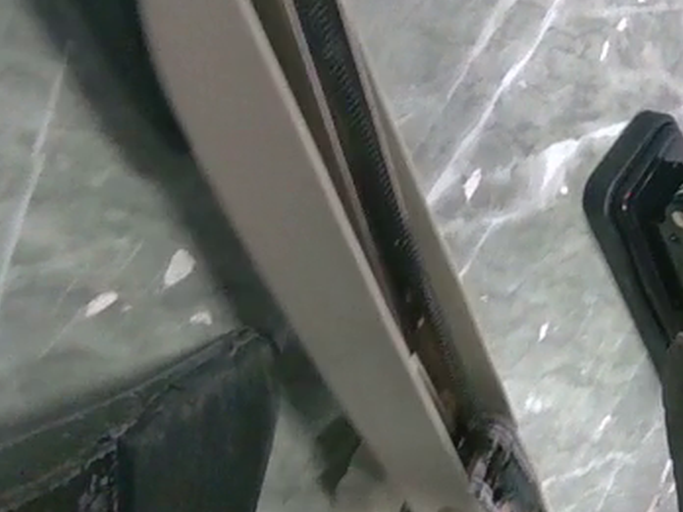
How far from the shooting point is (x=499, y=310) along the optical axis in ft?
0.64

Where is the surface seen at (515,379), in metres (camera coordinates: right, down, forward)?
(0.043, 0.030, 0.204)

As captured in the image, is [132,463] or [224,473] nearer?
[132,463]

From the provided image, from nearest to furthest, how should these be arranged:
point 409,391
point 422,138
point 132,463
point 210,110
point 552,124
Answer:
point 132,463
point 210,110
point 409,391
point 422,138
point 552,124

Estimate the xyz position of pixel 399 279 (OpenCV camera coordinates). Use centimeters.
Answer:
(1.0, 0.4, 14.0)

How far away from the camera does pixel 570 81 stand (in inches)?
7.59

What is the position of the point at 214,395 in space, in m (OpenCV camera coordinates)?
(-0.017, 0.019, 0.124)

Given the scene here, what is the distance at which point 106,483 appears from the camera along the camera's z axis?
3.64 inches

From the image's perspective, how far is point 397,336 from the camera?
135 millimetres

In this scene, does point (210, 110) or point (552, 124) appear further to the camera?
point (552, 124)

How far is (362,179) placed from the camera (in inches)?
5.19

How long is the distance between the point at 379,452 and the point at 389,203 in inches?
1.84

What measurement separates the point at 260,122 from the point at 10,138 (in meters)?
0.04

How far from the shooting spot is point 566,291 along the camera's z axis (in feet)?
0.69

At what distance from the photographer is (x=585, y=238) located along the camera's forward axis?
210 mm

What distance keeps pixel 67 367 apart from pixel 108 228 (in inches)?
0.86

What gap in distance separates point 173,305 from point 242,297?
13mm

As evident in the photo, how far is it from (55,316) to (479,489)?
0.08m

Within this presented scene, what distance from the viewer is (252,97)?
11.4cm

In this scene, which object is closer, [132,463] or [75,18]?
[132,463]

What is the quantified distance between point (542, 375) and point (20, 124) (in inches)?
5.40

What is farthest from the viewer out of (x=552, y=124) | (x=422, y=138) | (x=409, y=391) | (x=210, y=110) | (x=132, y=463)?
(x=552, y=124)

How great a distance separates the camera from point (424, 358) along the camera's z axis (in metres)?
0.14
